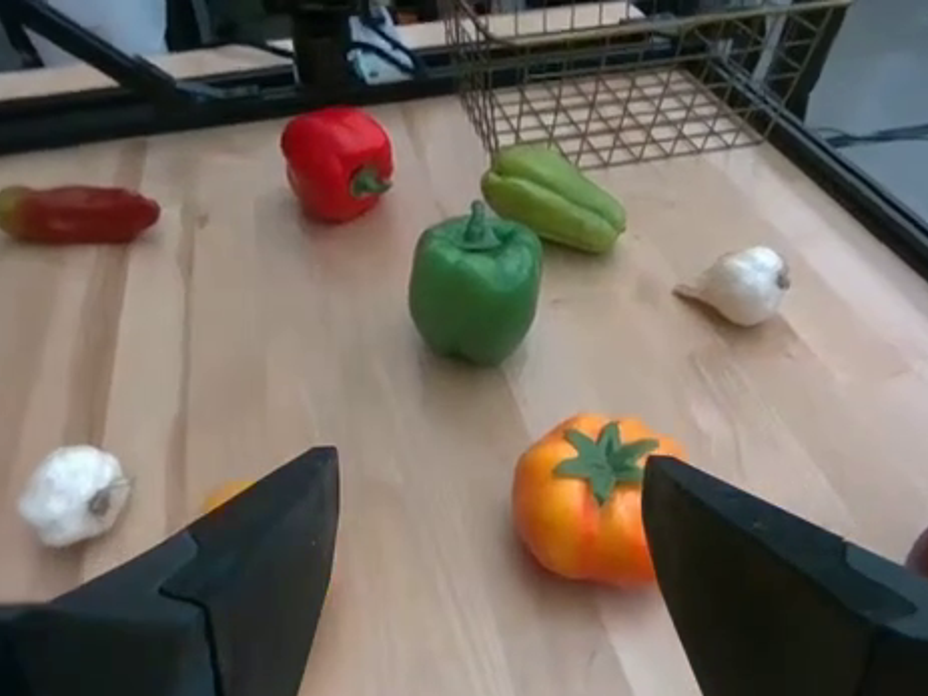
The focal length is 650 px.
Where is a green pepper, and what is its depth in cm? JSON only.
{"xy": [476, 271], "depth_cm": 34.1}
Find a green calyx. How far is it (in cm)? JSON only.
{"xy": [604, 464], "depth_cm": 27.6}
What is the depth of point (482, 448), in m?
0.356
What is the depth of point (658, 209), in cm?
50.2
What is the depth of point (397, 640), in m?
0.287
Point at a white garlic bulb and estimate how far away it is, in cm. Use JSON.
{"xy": [742, 283], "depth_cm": 38.9}
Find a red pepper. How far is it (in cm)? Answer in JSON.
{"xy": [337, 149], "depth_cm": 45.8}
